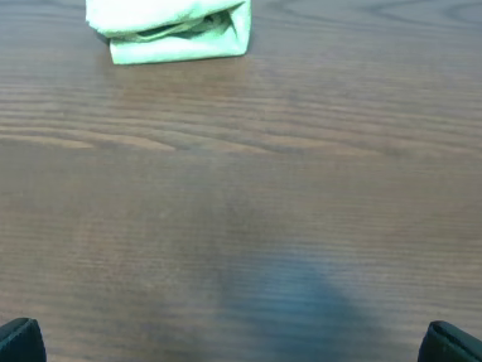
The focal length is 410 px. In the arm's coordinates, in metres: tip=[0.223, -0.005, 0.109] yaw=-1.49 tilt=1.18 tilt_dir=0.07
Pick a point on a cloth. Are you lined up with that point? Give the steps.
Cloth: pixel (169, 13)
Going straight down, the gripper lands: below the image
Offset right in the image ≈ -0.049 m
Offset up in the image ≈ 0.322 m
Image right, in the arm's axes = (cos(yaw), sin(yaw)) = (cos(-1.49), sin(-1.49)) = (0.081, -0.997)
Image up, in the arm's axes = (-sin(yaw), cos(yaw)) = (0.997, 0.081)
Move = offset right · image right + offset up · image up = -0.049 · (0.081, -0.997) + 0.322 · (0.997, 0.081) = (0.317, 0.075) m
New position = tip + move = (0.223, -0.005) + (0.317, 0.075) = (0.540, 0.070) m
Distance to move = √(0.317² + 0.075²) = 0.326 m
Lined up (within 0.02 m)? 0.326 ≥ 0.02, so no
